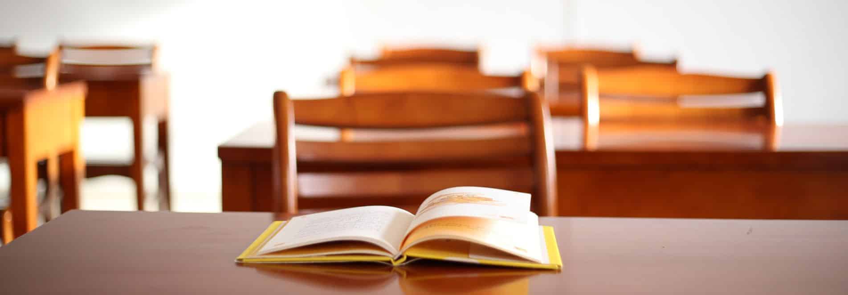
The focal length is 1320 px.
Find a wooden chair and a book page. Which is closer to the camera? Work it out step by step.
Wooden chair: pixel (411, 158), depth ≈ 170.6 cm
Book page: pixel (344, 228), depth ≈ 131.3 cm
Comparison: 131.3 < 170.6
Closer to the camera: book page
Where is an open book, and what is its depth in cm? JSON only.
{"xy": [419, 232], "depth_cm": 128.8}
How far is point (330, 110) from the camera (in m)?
1.708
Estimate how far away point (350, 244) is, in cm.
130.1
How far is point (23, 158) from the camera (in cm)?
254.0
